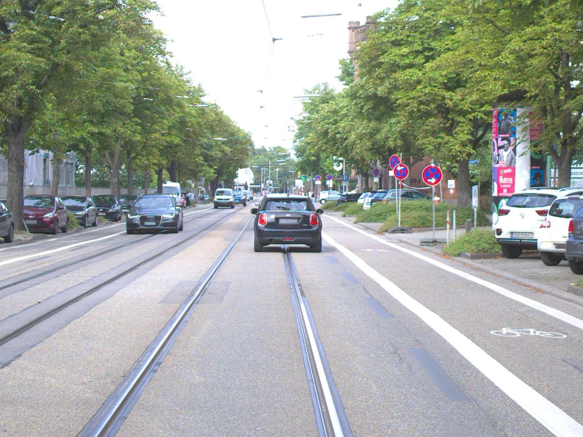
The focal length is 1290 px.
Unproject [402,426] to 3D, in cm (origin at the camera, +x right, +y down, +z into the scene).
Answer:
(72, 134, 835)

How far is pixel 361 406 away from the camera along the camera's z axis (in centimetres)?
910

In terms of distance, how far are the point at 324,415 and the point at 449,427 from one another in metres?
0.93

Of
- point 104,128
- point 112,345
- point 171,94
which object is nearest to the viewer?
point 112,345

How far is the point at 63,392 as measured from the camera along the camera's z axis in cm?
961

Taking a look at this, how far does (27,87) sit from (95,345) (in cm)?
2841

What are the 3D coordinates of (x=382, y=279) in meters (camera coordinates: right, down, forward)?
(1.60, 1.07, 22.67)

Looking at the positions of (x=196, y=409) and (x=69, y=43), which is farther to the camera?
(x=69, y=43)

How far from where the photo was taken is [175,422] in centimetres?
836

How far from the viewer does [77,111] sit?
180ft

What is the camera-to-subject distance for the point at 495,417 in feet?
28.9

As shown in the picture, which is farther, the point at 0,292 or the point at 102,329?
the point at 0,292

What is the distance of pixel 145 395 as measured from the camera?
32.0 ft

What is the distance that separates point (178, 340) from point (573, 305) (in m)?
7.13

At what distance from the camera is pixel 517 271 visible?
987 inches

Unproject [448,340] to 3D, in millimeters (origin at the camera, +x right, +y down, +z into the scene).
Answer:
(1607, 1236, 13146)

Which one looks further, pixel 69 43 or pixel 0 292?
pixel 69 43

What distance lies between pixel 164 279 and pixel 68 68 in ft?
79.0

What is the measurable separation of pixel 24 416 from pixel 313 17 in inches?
1793

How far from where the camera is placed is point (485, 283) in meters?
22.0

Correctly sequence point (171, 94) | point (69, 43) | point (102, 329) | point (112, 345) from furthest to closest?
point (171, 94) → point (69, 43) → point (102, 329) → point (112, 345)

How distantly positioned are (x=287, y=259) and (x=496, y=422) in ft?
66.3

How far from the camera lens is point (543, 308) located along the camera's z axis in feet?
57.1
